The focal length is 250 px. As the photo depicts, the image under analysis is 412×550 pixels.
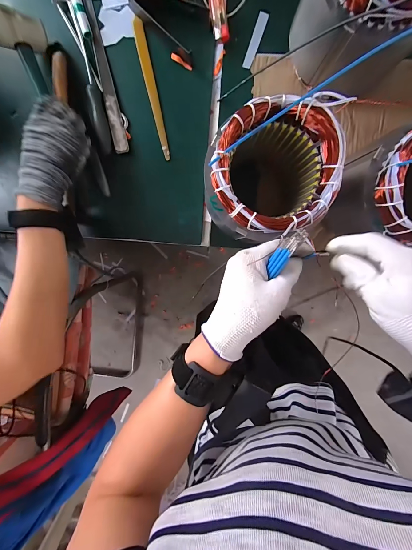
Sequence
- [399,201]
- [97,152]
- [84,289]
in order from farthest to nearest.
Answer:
[84,289] > [97,152] > [399,201]

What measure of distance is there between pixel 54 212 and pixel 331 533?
0.427 m

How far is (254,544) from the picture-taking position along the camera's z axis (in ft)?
0.491

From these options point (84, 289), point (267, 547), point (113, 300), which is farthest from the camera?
point (113, 300)

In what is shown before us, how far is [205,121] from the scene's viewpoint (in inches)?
16.59

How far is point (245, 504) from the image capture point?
0.559ft

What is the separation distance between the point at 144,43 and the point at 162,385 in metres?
0.507

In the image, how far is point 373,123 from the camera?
16.04 inches

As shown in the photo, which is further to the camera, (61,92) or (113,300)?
(113,300)

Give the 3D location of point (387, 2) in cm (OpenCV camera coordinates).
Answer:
(17.4, -26.2, 24.5)

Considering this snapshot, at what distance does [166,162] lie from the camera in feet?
1.401

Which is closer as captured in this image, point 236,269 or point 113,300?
point 236,269

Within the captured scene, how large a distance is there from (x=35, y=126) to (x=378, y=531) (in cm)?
53.3

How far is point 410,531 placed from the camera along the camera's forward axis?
15.5 cm

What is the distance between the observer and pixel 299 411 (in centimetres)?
35.2

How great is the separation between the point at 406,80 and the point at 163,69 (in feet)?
1.373

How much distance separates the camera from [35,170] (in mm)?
348

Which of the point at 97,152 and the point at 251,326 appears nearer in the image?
the point at 251,326

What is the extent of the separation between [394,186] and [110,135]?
1.347ft

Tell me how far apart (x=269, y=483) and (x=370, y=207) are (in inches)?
11.57

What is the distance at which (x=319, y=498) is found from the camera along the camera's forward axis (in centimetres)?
16.9

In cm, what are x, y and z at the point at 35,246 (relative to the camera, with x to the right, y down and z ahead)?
(-22.0, -3.7, 32.7)

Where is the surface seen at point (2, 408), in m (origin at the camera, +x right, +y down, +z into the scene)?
(-0.562, 0.367, 0.702)
